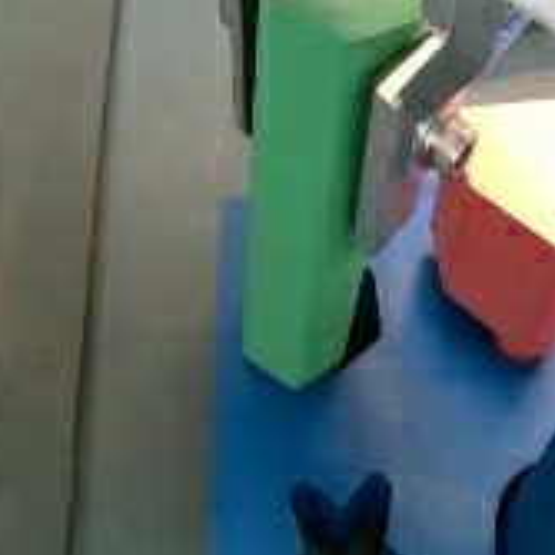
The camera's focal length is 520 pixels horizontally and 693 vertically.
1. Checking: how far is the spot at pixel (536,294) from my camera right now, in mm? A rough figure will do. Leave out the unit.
155
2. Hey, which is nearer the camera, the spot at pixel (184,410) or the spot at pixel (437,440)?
spot at pixel (437,440)
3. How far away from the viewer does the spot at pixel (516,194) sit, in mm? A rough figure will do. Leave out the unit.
152
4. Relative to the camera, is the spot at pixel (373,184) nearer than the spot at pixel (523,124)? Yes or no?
Yes
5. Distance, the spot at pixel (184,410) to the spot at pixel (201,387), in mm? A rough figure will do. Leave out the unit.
11
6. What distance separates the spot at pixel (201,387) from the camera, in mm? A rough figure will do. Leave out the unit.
246
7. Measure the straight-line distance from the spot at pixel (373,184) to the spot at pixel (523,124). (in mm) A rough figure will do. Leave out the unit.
69
